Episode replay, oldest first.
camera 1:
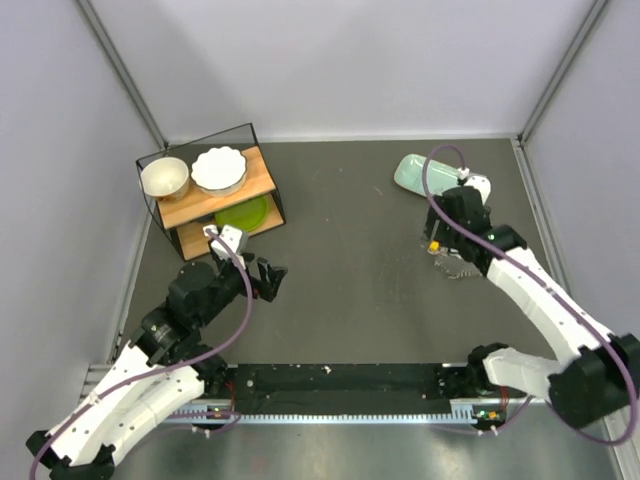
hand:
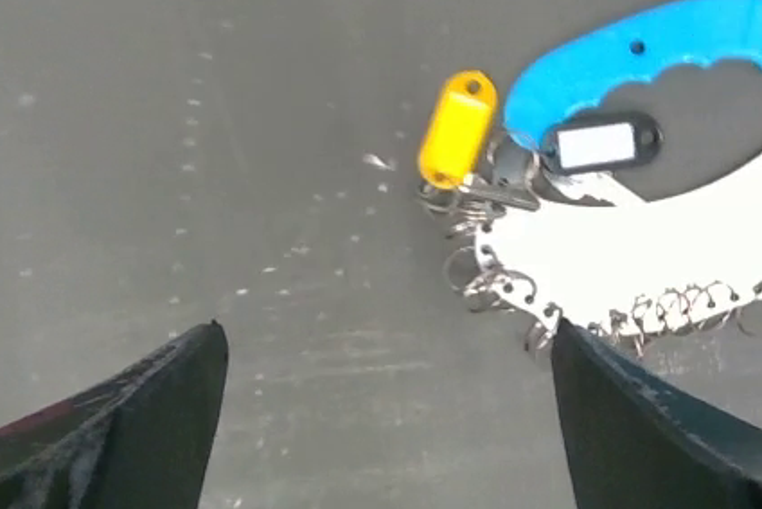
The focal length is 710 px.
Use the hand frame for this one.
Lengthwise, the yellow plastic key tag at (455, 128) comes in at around 0.05 metres.
